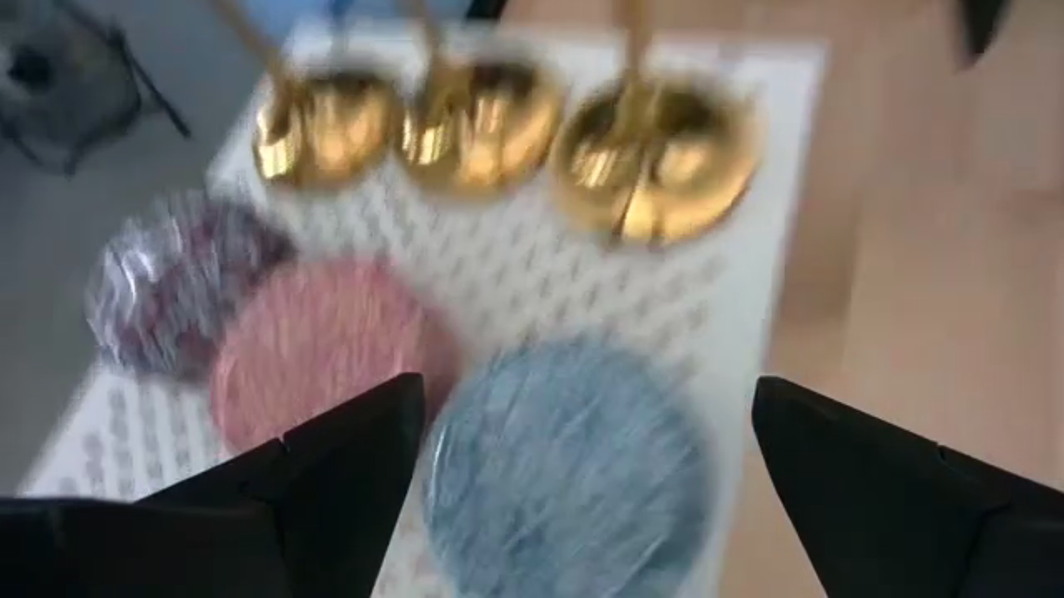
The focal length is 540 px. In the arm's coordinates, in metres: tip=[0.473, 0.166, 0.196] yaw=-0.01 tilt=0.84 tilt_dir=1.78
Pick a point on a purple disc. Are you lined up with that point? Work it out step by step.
Purple disc: at (175, 284)
Spot straight below the gripper: (590, 405)
Gap right in the image ≈ -0.118 m
Gap up in the image ≈ 0.042 m
Image right, in the arm's axes = (cos(yaw), sin(yaw)) = (cos(-0.01), sin(-0.01)) = (1.000, -0.010)
Image up, in the arm's axes = (-sin(yaw), cos(yaw)) = (0.010, 1.000)
Move = gap right * image right + gap up * image up = -0.118 * (1.000, -0.010) + 0.042 * (0.010, 1.000) = (-0.118, 0.043) m
Target = tip + move = (0.473, 0.166) + (-0.118, 0.043) = (0.355, 0.209) m
Length of the move = sqrt((-0.118)^2 + 0.043^2) = 0.126 m
Lined up (within 0.02 m)? 0.126 >= 0.02, so no
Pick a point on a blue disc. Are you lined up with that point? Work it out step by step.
Blue disc: at (566, 457)
Spot straight below the gripper: (590, 405)
Gap right in the image ≈ -0.005 m
Gap up in the image ≈ -0.011 m
Image right, in the arm's axes = (cos(yaw), sin(yaw)) = (cos(-0.01), sin(-0.01)) = (1.000, -0.010)
Image up, in the arm's axes = (-sin(yaw), cos(yaw)) = (0.010, 1.000)
Move = gap right * image right + gap up * image up = -0.005 * (1.000, -0.010) + (-0.011) * (0.010, 1.000) = (-0.005, -0.011) m
Target = tip + move = (0.473, 0.166) + (-0.005, -0.011) = (0.468, 0.155) m
Length of the move = sqrt((-0.005)^2 + (-0.011)^2) = 0.012 m
Lined up (within 0.02 m)? 0.012 < 0.02, so yes
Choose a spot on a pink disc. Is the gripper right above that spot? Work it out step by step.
Pink disc: at (325, 339)
Spot straight below the gripper: (590, 405)
Gap right in the image ≈ -0.066 m
Gap up in the image ≈ 0.020 m
Image right, in the arm's axes = (cos(yaw), sin(yaw)) = (cos(-0.01), sin(-0.01)) = (1.000, -0.010)
Image up, in the arm's axes = (-sin(yaw), cos(yaw)) = (0.010, 1.000)
Move = gap right * image right + gap up * image up = -0.066 * (1.000, -0.010) + 0.020 * (0.010, 1.000) = (-0.066, 0.021) m
Target = tip + move = (0.473, 0.166) + (-0.066, 0.021) = (0.407, 0.187) m
Length of the move = sqrt((-0.066)^2 + 0.021^2) = 0.069 m
Lined up (within 0.02 m)? 0.069 >= 0.02, so no
